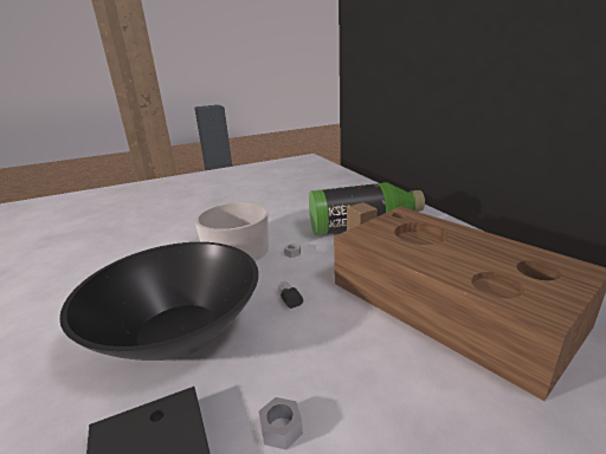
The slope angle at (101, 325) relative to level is 49°.
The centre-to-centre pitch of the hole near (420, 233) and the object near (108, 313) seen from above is 9.7 inches.
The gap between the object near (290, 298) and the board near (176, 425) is 4.7 inches.
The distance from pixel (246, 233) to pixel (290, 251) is 2.3 inches.
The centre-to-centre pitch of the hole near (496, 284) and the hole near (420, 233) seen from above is 3.9 inches.
